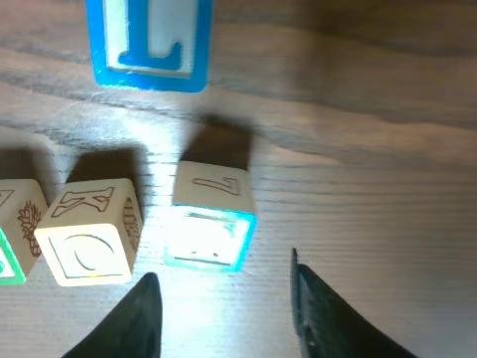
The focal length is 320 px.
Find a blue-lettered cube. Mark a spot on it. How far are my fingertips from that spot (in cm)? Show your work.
Where the fingertips would meet: at (217, 295), depth ≈ 9.5 cm
Blue-lettered cube: at (214, 220), depth ≈ 11.1 cm
Ahead = object depth − fingertip depth = 11.1 − 9.5 = 1.6 cm
Right of the fingertips ≈ -0.1 cm
Down from the fingertips ≈ -2.0 cm
Straight-line distance = √(ahead² + right² + down²) = √(1.6² + (-0.1)² + (-2.0)²) = 2.6 cm
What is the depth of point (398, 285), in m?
0.178
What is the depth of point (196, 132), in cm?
12.7
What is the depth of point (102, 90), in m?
0.117
